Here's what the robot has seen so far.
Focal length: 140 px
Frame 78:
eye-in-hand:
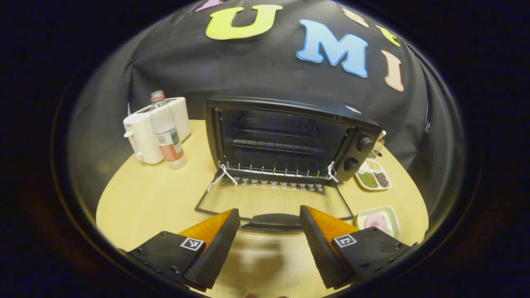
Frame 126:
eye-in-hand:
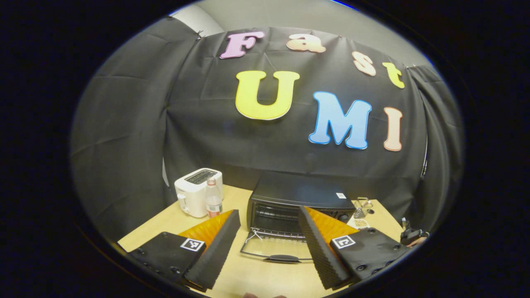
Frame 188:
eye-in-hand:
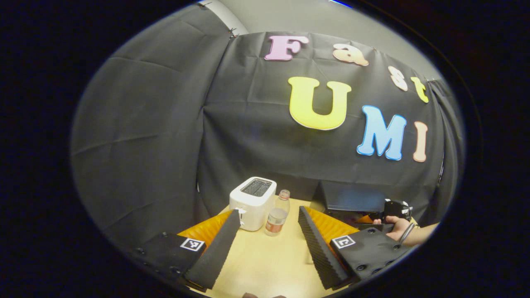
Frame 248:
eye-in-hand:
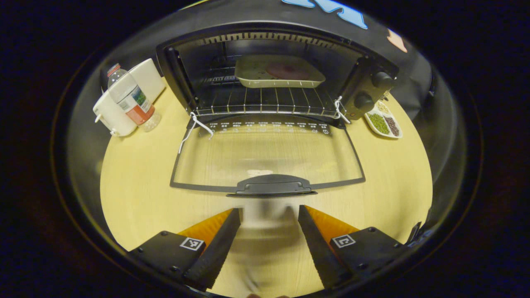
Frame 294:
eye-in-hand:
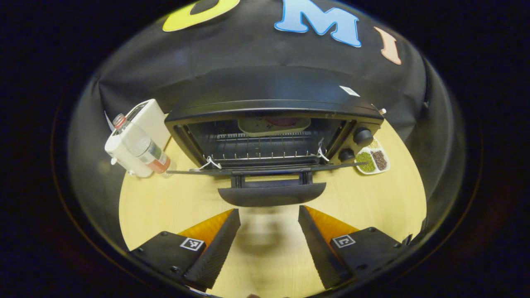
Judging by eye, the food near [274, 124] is 11.1 in from the camera.
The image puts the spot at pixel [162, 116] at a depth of 13.1 in.
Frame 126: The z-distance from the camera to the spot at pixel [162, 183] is 28.5 in.
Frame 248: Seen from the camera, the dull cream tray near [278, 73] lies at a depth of 8.1 in.
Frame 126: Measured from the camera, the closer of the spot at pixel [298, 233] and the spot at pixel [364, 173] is the spot at pixel [298, 233].
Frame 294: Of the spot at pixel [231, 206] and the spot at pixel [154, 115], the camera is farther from the spot at pixel [154, 115].
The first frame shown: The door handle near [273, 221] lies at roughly 8.4 in from the camera.
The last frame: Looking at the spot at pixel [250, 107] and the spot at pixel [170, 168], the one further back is the spot at pixel [170, 168].
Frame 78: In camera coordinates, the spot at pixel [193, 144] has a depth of 16.1 in.
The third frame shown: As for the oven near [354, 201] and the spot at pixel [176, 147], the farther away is the spot at pixel [176, 147].
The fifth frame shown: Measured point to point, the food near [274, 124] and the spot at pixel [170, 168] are 11.2 in apart.
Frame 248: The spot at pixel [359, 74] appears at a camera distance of 4.8 in.
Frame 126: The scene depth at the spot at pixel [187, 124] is 29.0 in.
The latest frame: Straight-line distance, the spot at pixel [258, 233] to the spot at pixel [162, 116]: 18.6 in.
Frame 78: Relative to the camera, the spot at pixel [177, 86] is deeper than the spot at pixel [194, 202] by 9.0 in.
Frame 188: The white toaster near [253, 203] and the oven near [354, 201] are 14.7 in apart.
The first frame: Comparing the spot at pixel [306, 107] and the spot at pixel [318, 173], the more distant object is the spot at pixel [318, 173].
